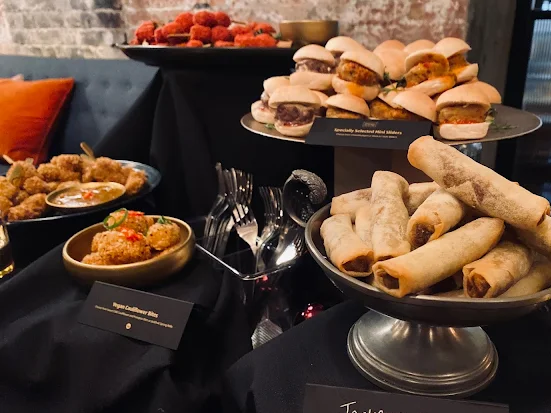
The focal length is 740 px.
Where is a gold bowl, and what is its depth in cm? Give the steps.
Pixel: (130, 269)
Endpoints: (63, 262), (192, 255)
Apparent size = sqrt((192 - 63)^2 + (262 - 255)^2) = 129 px
True size ≈ 13.8 cm
Distance from the camera = focal length * true size / apparent size = 740 * 13.8 / 129 = 79.2 cm
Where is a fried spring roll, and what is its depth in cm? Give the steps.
Pixel: (478, 184)
Endpoints: (410, 146), (542, 220)
Apparent size = sqrt((542 - 410)^2 + (220 - 146)^2) = 151 px
True size ≈ 12.7 cm
Distance from the camera = focal length * true size / apparent size = 740 * 12.7 / 151 = 62.2 cm
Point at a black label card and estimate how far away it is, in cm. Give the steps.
Pixel: (366, 133)
Endpoints: (309, 133), (430, 132)
Apparent size = sqrt((430 - 309)^2 + (133 - 132)^2) = 121 px
True size ≈ 14.1 cm
Distance from the camera = focal length * true size / apparent size = 740 * 14.1 / 121 = 86.2 cm
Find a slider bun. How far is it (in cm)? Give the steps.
Pixel: (293, 96)
Endpoints: (269, 97), (317, 96)
Apparent size = sqrt((317 - 269)^2 + (97 - 96)^2) = 48 px
True size ≈ 6.2 cm
Distance from the camera = focal length * true size / apparent size = 740 * 6.2 / 48 = 95.6 cm
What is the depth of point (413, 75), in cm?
98.4
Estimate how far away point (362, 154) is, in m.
0.934
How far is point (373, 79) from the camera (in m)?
0.977
